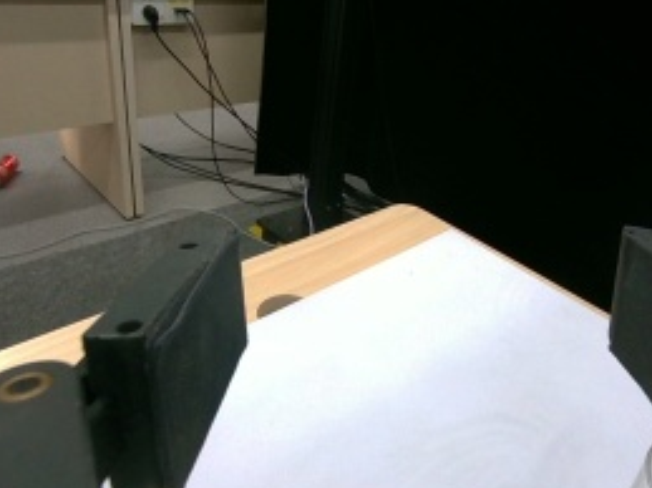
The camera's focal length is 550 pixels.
Question: Ranking point column 268, row 378 and point column 434, row 282 by distance from the camera, which comes out farther?
Answer: point column 434, row 282

Question: What's the depth to point column 112, row 41, in cm? Roughly is fine.
Answer: about 148 centimetres

Question: depth from camera for point column 232, row 134
In cm, please. Roughly is fine.
Answer: about 234 centimetres

Question: How far is point column 268, row 378 located from point column 49, row 210, in cm? Roughly is fine.
Answer: about 166 centimetres

Question: Estimate depth: point column 49, row 210. In cm, please. Roughly is fine.
Answer: about 182 centimetres

Question: Looking at this photo, what's the depth of point column 149, row 157, in cm? Roughly is fine.
Answer: about 218 centimetres

